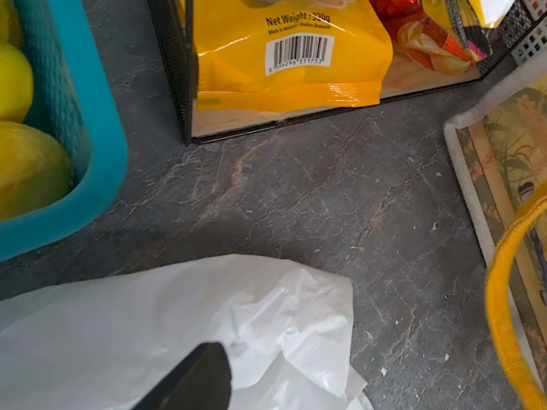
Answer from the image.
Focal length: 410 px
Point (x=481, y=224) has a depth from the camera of 33.1cm.
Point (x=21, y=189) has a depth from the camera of 24.2cm.
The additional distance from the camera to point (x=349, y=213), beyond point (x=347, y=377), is 11.4cm.
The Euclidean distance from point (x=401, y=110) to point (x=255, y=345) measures 24.3cm.
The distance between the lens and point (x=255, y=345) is 21.7cm.
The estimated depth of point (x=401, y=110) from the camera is 36.8cm.
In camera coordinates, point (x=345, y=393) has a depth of 21.5cm.
